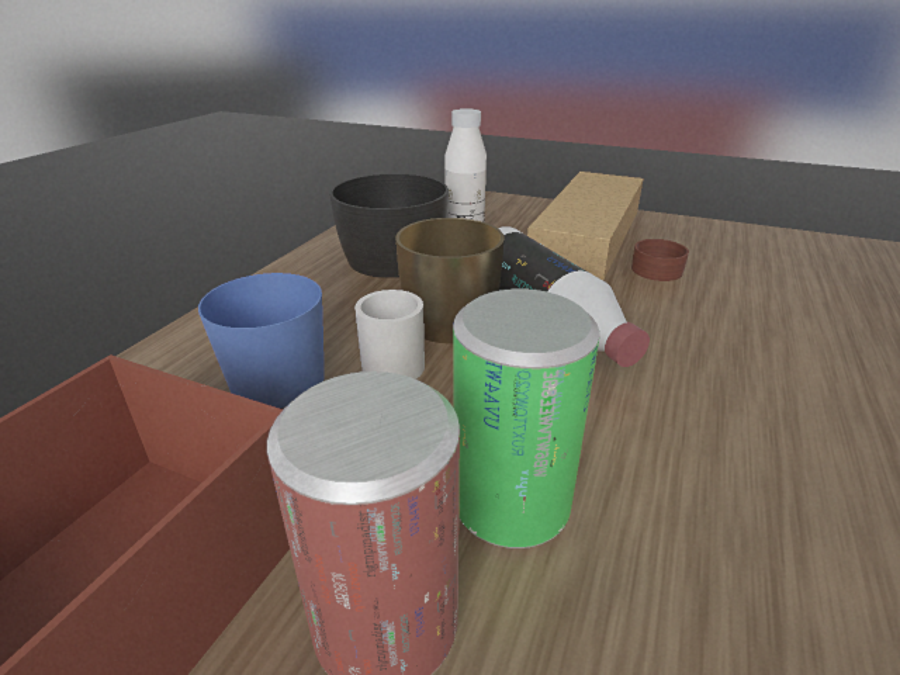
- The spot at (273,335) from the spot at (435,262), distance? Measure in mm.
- 131 mm
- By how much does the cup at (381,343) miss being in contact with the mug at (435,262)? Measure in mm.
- 16 mm
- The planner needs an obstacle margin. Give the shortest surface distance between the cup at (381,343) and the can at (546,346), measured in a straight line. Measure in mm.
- 100 mm
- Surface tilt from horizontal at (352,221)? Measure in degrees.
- 87°
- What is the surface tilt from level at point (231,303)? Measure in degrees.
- 85°
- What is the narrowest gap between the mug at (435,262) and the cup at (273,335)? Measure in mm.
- 73 mm
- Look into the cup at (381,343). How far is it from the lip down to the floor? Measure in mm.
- 48 mm
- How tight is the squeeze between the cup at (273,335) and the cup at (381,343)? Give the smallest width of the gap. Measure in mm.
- 23 mm
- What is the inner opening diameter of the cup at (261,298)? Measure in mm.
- 79 mm
